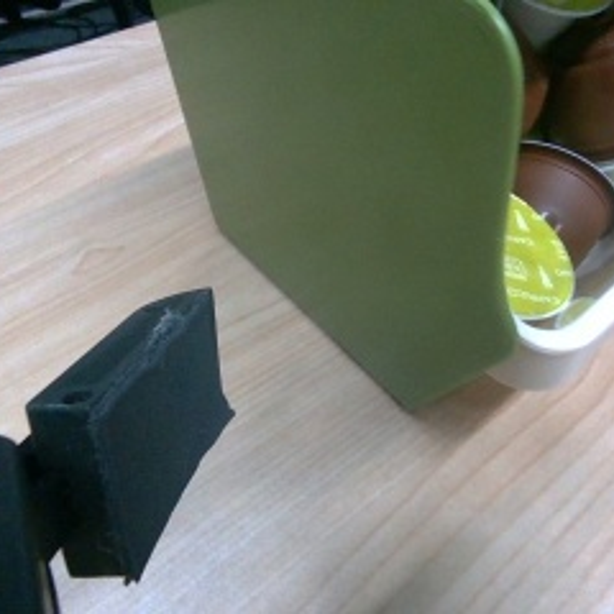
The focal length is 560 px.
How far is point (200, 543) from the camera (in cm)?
15.5
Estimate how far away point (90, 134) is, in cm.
27.9
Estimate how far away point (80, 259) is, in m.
0.22
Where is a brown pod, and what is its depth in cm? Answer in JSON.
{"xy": [561, 185], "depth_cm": 17.4}
